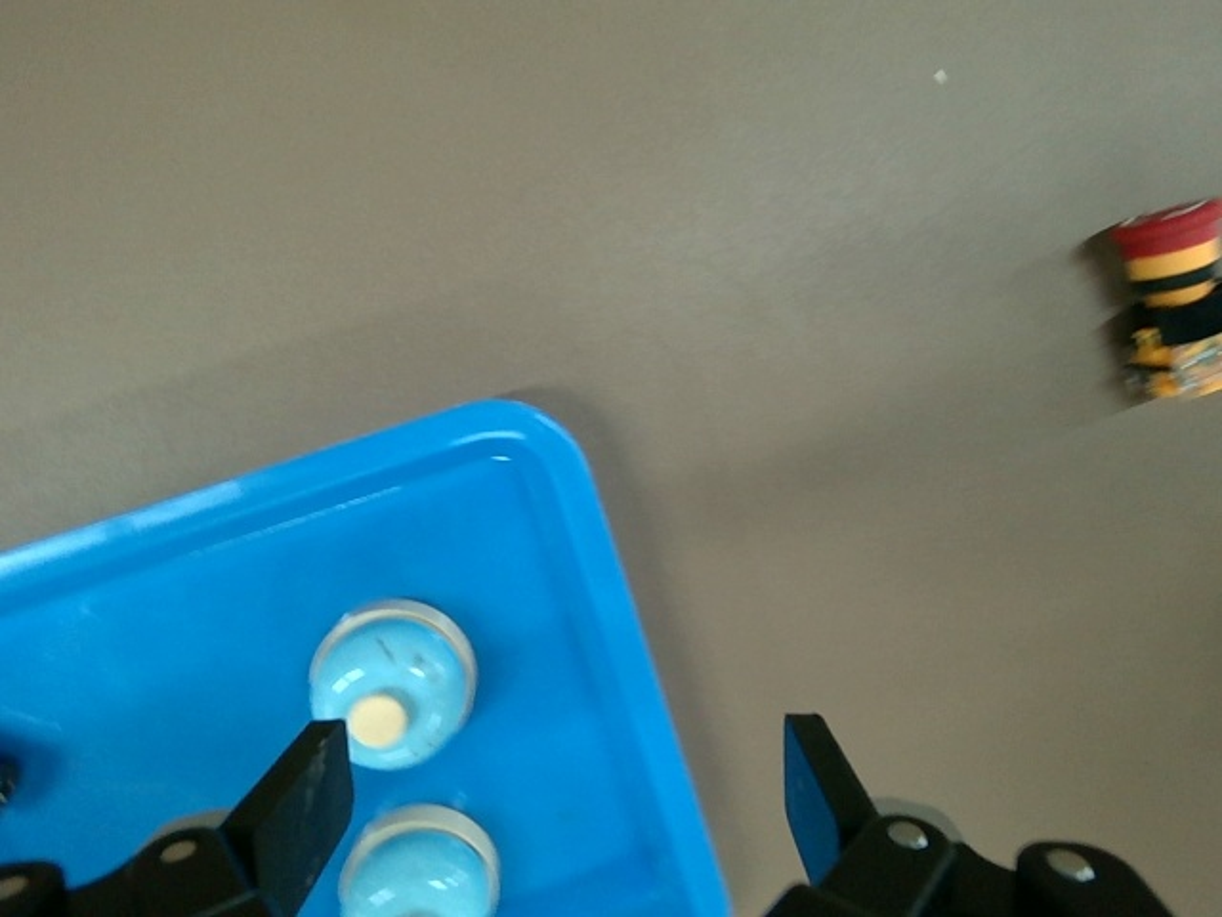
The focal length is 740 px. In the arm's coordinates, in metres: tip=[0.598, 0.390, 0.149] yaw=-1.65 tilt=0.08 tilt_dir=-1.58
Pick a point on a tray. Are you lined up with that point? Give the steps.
Tray: pixel (575, 554)
Spot straight below the gripper: (559, 565)
Gap right in the image ≈ 0.006 m
Gap up in the image ≈ 0.010 m
Image right, in the arm's axes = (cos(yaw), sin(yaw)) = (cos(-1.65), sin(-1.65)) = (-0.079, -0.997)
Image up, in the arm's axes = (-sin(yaw), cos(yaw)) = (0.997, -0.079)
Move = gap right × image right + gap up × image up = 0.006 × (-0.079, -0.997) + 0.010 × (0.997, -0.079) = (0.009, -0.007) m
Goal = tip + move = (0.598, 0.390) + (0.009, -0.007) = (0.607, 0.383) m
Length of the move = √(0.009² + (-0.007)²) = 0.011 m
Lined up (within 0.02 m)? 0.011 < 0.02, so yes
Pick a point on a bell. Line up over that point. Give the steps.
Bell: pixel (392, 681)
Spot straight below the gripper: (559, 565)
Gap right in the image ≈ -0.063 m
Gap up in the image ≈ -0.035 m
Image right, in the arm's axes = (cos(yaw), sin(yaw)) = (cos(-1.65), sin(-1.65)) = (-0.079, -0.997)
Image up, in the arm's axes = (-sin(yaw), cos(yaw)) = (0.997, -0.079)
Move = gap right × image right + gap up × image up = -0.063 × (-0.079, -0.997) + (-0.035) × (0.997, -0.079) = (-0.030, 0.066) m
Goal = tip + move = (0.598, 0.390) + (-0.030, 0.066) = (0.568, 0.456) m
Length of the move = √((-0.030)² + 0.066²) = 0.072 m
Lined up already (within 0.02 m)? 0.072 ≥ 0.02, so no
